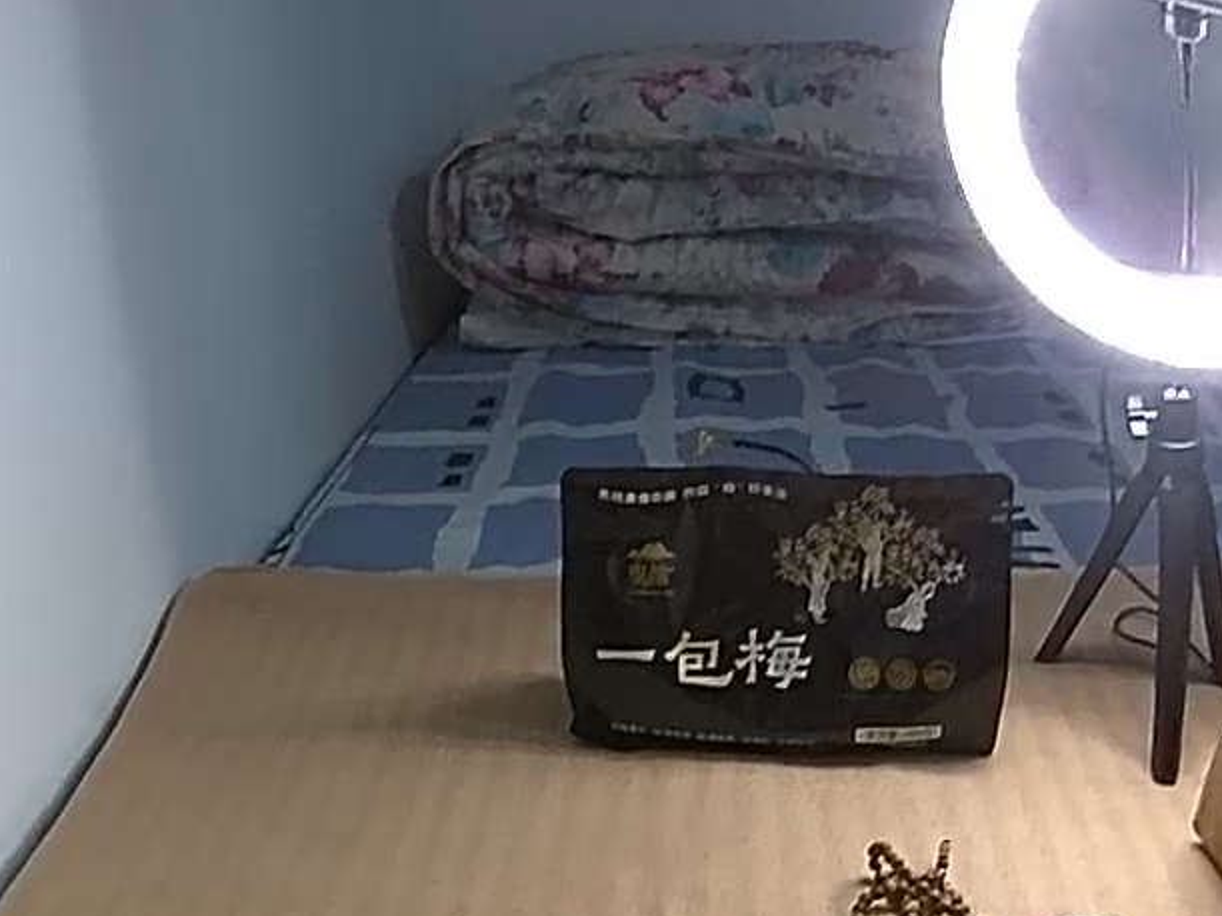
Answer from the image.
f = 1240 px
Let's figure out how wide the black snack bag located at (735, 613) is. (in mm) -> Roughly 146 mm.
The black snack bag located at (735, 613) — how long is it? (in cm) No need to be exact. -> Roughly 24 cm.
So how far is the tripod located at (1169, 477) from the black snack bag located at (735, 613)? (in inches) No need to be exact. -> Roughly 10 in.
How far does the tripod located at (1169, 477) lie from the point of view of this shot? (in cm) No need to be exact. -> Roughly 59 cm.
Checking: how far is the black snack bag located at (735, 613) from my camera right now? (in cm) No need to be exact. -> Roughly 63 cm.
